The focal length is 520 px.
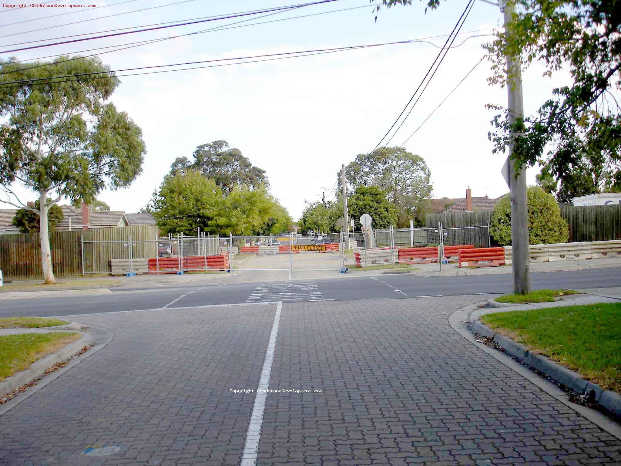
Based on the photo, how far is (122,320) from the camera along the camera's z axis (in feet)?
41.3

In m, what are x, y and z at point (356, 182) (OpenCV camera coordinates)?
(5.91, -6.49, 66.25)

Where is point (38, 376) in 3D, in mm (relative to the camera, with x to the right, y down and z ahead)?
(-3933, 2069, 7457)

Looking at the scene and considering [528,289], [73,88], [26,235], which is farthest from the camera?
[26,235]

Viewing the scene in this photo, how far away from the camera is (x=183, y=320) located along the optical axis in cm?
1189

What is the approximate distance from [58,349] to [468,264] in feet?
65.0

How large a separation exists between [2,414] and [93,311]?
9.16 meters

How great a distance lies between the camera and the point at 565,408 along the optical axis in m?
5.33

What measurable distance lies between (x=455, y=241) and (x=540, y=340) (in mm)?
27656

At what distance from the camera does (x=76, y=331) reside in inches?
412

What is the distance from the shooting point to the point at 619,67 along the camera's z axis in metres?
6.21

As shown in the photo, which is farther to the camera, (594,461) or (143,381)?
(143,381)

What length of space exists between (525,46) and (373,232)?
93.7 feet

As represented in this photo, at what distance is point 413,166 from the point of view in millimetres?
63031

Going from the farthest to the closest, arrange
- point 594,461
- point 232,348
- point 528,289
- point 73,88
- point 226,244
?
point 226,244 > point 73,88 > point 528,289 > point 232,348 > point 594,461

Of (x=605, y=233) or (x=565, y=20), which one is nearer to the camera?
(x=565, y=20)

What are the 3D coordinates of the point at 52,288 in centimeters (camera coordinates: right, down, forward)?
(-1184, 253, 2366)

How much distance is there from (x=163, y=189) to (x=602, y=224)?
37.5 metres

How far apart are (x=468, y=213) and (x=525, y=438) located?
3148cm

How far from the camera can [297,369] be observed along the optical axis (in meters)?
7.16

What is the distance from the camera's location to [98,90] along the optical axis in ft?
80.7

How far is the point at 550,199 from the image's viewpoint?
26312 mm
